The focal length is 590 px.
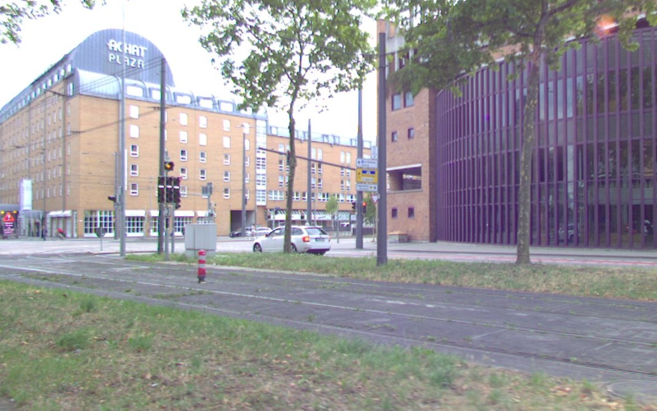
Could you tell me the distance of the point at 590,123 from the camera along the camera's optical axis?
31.4 metres

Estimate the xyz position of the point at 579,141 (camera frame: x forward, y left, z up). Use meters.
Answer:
(31.77, -14.14, 3.52)

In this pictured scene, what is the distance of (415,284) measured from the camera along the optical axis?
14332 millimetres

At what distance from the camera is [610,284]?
11.8m

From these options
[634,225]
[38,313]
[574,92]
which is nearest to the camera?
[38,313]

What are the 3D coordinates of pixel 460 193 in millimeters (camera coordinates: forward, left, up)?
(40983, -9413, 867)

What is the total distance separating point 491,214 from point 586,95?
950 centimetres

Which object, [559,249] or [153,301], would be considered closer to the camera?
[153,301]

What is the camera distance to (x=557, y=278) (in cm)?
1318

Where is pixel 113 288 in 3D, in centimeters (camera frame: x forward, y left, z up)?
(1544, 527, -200)

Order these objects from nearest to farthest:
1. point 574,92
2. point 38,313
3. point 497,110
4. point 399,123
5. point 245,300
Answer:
point 38,313 < point 245,300 < point 574,92 < point 497,110 < point 399,123

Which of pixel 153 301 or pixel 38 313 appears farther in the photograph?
pixel 153 301

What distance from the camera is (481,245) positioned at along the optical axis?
1500 inches

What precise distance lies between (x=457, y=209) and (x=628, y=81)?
46.3 feet

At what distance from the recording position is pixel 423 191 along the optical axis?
158ft

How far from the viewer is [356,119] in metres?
42.1

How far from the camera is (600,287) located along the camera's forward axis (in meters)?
11.6

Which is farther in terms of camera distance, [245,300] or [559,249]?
[559,249]

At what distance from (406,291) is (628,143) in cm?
2681

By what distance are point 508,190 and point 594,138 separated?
6.47 m

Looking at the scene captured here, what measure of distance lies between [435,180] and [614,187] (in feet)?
53.2

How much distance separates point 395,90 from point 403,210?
10.3 meters

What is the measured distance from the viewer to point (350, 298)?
11930 millimetres
